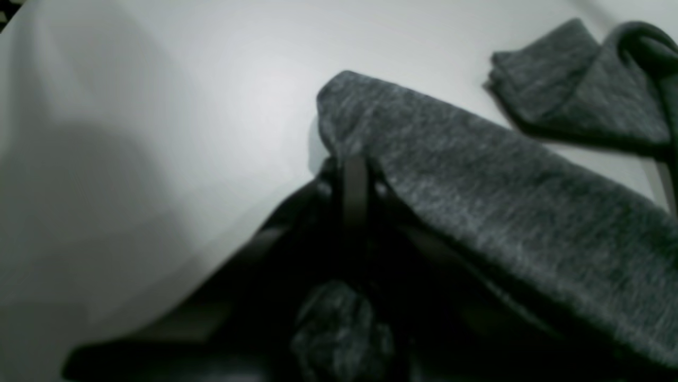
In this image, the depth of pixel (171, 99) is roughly 5.4 inches.
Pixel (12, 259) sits 4.5 inches from the camera.
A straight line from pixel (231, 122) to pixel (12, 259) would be 4.1 inches long.
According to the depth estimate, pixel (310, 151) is 5.1 inches from the camera.
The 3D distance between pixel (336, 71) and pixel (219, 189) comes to 3.1 inches.
